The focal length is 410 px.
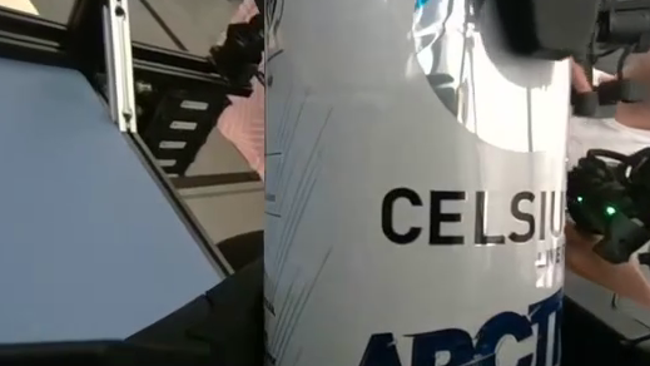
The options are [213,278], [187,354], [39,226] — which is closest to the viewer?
[187,354]

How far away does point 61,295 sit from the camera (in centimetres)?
32.8

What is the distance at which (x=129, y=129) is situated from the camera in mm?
516

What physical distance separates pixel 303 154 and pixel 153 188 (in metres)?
0.45

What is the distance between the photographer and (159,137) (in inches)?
28.82

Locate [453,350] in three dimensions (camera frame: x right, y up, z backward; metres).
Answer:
(0.020, -0.026, -0.060)

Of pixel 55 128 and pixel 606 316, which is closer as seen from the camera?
pixel 606 316

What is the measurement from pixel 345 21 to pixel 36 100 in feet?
1.70

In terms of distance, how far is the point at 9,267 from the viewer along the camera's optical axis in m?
0.32

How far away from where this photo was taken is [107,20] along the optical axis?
506 mm

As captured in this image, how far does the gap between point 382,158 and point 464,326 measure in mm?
29

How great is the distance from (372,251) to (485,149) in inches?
0.92

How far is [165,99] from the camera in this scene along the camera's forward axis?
26.96 inches

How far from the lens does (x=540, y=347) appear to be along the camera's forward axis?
2.48 inches

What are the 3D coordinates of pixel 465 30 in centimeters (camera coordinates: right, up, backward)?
(2.1, 2.3, -6.0)

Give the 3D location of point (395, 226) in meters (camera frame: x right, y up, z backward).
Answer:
(0.011, -0.007, -0.061)

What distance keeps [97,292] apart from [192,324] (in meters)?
0.33

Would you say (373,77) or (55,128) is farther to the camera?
(55,128)

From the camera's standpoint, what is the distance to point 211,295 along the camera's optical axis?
0.08 metres

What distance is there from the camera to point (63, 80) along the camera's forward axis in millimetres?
519

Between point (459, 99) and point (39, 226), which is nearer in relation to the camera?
point (459, 99)

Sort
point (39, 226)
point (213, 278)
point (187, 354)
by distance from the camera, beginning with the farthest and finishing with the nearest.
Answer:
point (213, 278) → point (39, 226) → point (187, 354)

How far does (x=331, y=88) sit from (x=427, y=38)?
1.6cm
